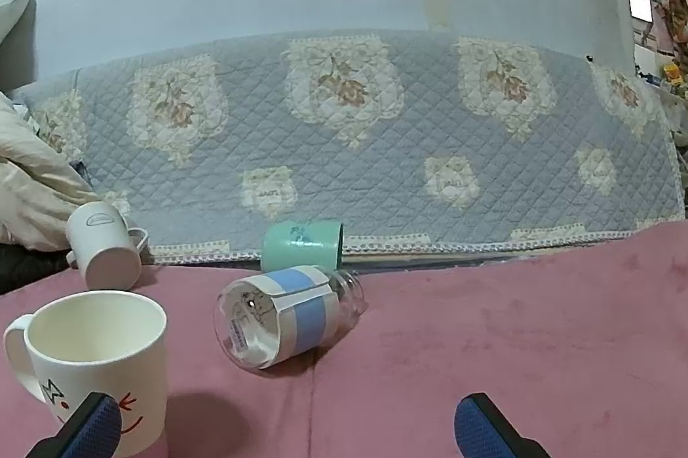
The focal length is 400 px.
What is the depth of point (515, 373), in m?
0.277
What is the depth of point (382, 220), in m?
0.599
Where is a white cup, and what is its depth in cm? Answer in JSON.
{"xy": [101, 341], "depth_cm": 22.3}
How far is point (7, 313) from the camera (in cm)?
40.7
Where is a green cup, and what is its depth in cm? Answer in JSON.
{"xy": [290, 243], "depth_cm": 45.4}
